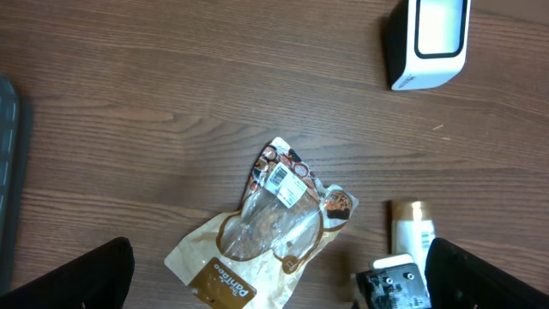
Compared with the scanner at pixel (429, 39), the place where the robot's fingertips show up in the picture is lower.
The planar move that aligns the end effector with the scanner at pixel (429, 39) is 7.9 in right and 2.0 in up.
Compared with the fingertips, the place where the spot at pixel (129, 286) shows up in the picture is lower.
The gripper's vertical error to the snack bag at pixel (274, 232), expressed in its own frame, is 6.8 in down.
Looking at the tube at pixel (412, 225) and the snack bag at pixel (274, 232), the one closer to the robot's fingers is the snack bag.
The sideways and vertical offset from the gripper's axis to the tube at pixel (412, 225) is 7.2 in right and 6.9 in down.
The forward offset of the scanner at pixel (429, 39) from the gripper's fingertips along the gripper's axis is 12.7 in.
